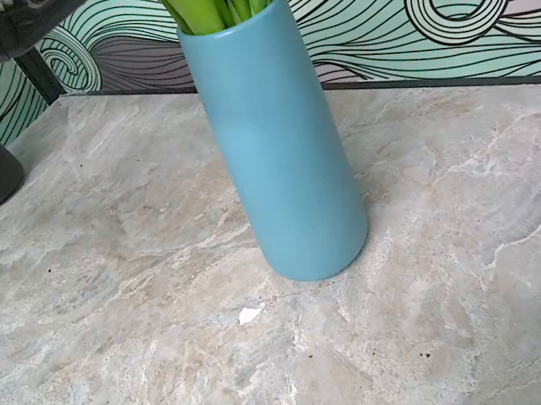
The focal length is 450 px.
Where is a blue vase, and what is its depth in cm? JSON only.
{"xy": [248, 63], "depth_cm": 27.0}
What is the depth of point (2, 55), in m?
0.186
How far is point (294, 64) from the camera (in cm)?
28.5
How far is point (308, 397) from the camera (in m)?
0.336
